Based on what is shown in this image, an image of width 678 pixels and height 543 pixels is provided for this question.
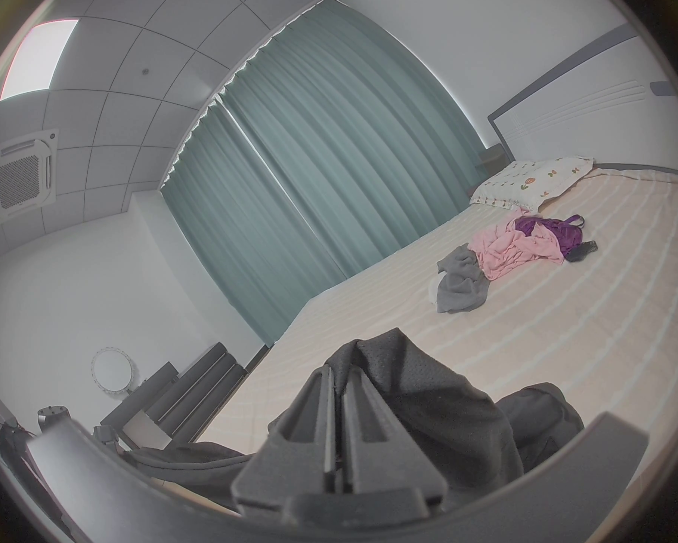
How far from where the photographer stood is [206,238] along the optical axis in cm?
213.6

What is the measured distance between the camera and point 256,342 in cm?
248.7

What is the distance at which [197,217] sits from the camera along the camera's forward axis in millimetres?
2059

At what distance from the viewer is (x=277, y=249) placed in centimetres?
196.0

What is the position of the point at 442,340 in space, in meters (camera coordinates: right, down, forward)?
(0.249, 0.167, 0.422)

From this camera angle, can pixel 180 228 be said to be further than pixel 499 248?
Yes

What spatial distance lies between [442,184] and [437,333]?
1.41 metres

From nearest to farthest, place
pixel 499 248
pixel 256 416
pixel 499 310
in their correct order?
pixel 499 310, pixel 499 248, pixel 256 416

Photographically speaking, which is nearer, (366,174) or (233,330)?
(366,174)

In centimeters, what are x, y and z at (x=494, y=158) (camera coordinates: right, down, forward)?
(115.5, -82.4, 106.0)

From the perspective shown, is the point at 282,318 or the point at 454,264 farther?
the point at 282,318

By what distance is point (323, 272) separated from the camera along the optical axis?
1.93m

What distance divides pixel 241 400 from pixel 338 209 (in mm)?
1532

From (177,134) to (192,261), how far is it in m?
1.65

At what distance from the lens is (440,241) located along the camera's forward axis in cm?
97.7

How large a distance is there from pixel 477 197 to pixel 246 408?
5.482 feet

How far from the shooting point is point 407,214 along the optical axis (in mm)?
1540

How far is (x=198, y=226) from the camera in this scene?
210.5 cm

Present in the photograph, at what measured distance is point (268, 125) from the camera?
1488 millimetres

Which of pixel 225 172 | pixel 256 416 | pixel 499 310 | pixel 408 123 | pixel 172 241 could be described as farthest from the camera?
pixel 172 241

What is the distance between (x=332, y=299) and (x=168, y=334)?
6.528 ft

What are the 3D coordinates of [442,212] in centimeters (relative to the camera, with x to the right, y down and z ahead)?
(86.7, -48.3, 146.9)

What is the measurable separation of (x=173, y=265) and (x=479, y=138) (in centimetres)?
349.2
